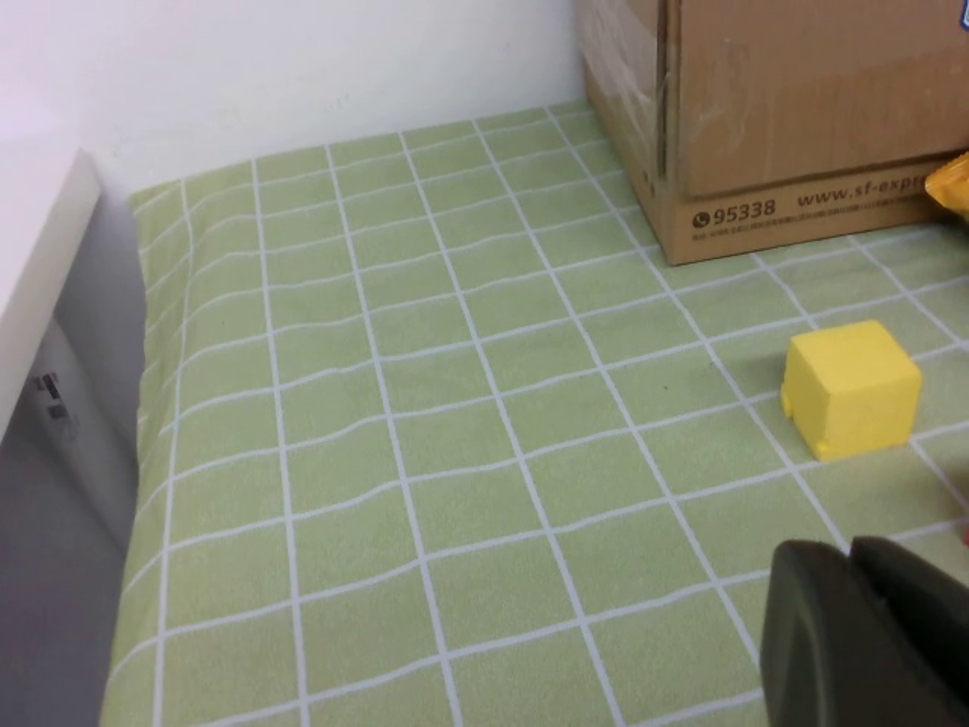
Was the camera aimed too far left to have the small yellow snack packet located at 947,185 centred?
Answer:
yes
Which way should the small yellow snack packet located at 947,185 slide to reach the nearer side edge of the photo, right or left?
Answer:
right
